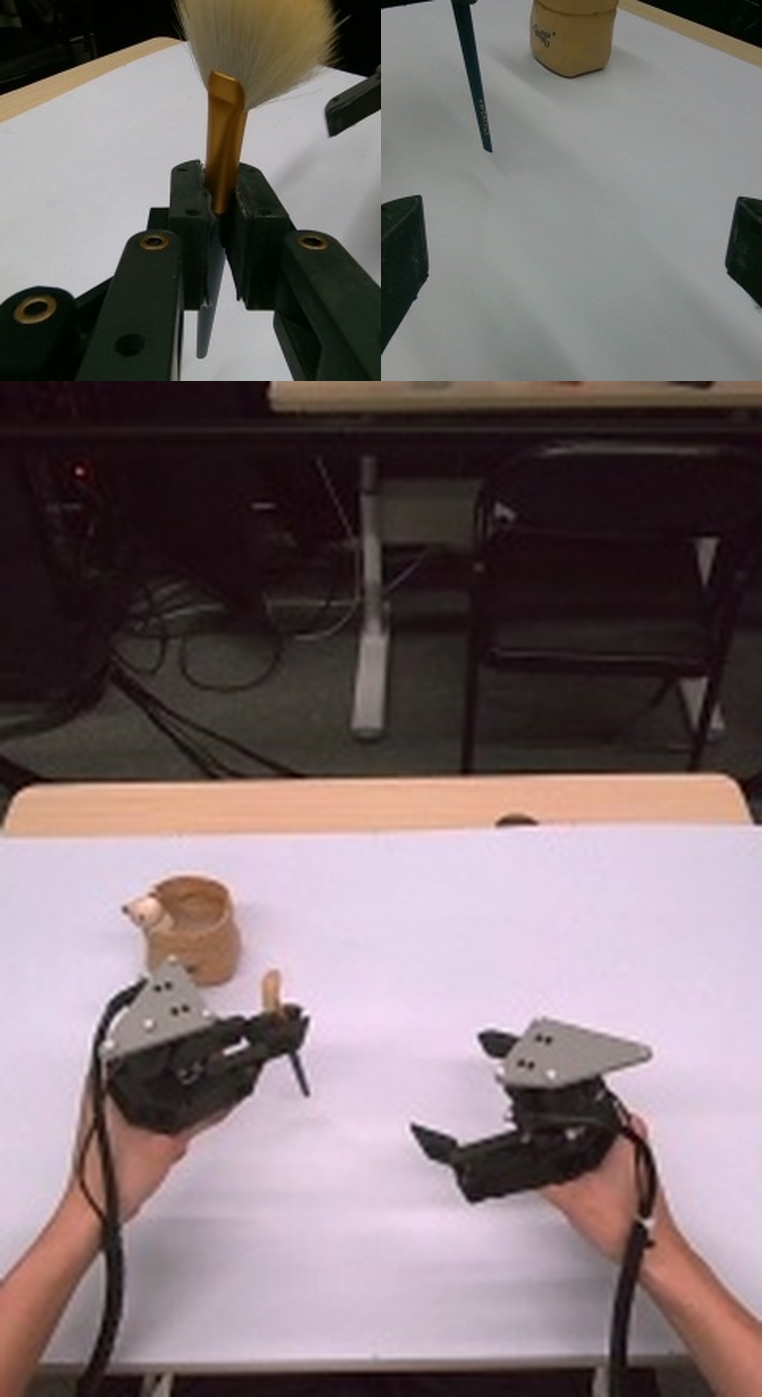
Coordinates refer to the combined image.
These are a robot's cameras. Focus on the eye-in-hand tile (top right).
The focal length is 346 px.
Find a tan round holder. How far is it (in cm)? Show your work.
Position in the image: (572, 37)
Edges: (530, 39), (612, 39)
Apparent size = 612 - 530 = 82 px
Actual size ~ 7.5 cm
Distance from the camera = focal length * actual size / apparent size = 346 * 7.5 / 82 = 31.6 cm
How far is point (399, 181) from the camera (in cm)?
22.2
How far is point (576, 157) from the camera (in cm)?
24.3
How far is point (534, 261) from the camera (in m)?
0.184
